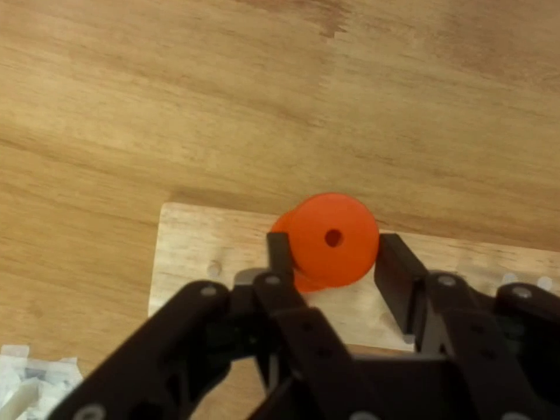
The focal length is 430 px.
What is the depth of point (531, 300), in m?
0.11
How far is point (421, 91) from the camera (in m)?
0.21
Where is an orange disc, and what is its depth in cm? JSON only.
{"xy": [329, 226], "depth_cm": 16.1}
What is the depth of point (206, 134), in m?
0.20
